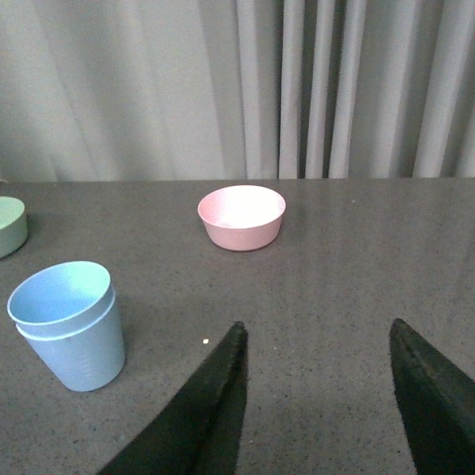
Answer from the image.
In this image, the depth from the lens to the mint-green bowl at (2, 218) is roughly 56 centimeters.
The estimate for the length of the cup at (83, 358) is 11 centimeters.
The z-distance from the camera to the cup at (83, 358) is 31 centimeters.
